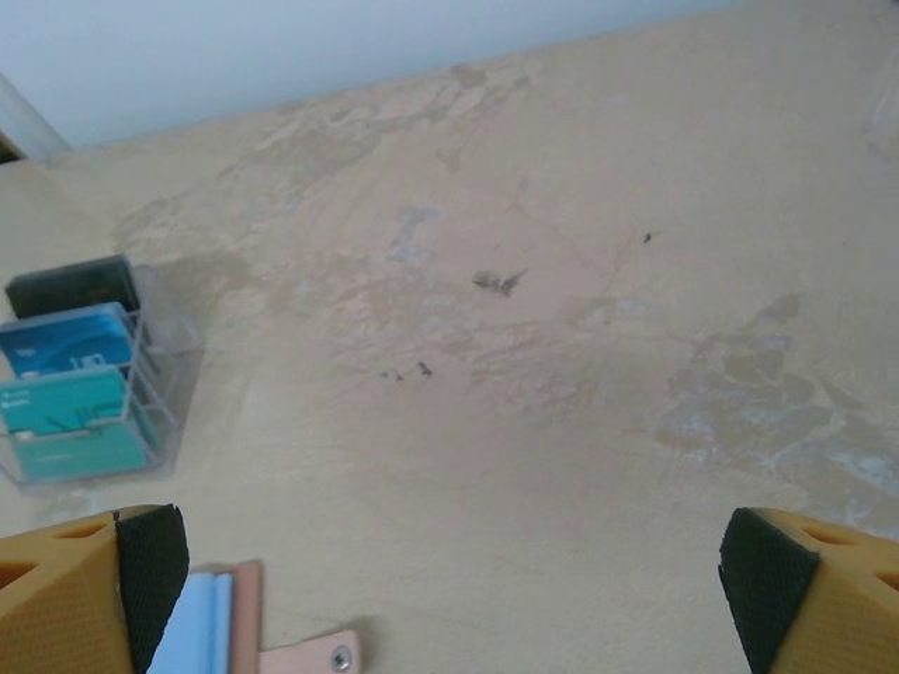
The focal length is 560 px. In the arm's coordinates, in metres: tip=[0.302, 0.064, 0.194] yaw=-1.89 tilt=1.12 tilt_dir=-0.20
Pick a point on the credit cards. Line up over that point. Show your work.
Credit cards: pixel (69, 384)
Spot straight below the gripper: (546, 659)
Gap right in the image ≈ -0.260 m
Gap up in the image ≈ 0.136 m
Image right, in the arm's axes = (cos(yaw), sin(yaw)) = (cos(-1.89), sin(-1.89)) = (-0.314, -0.949)
Image up, in the arm's axes = (-sin(yaw), cos(yaw)) = (0.949, -0.314)
Move = gap right · image right + gap up · image up = -0.260 · (-0.314, -0.949) + 0.136 · (0.949, -0.314) = (0.211, 0.204) m
New position = tip + move = (0.302, 0.064) + (0.211, 0.204) = (0.513, 0.268) m
Distance to move = √(0.211² + 0.204²) = 0.293 m
Lined up already (within 0.02 m)? 0.293 ≥ 0.02, so no
